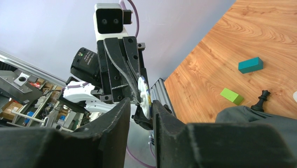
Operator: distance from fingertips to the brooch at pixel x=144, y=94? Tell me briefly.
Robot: Distance is 0.8 centimetres.
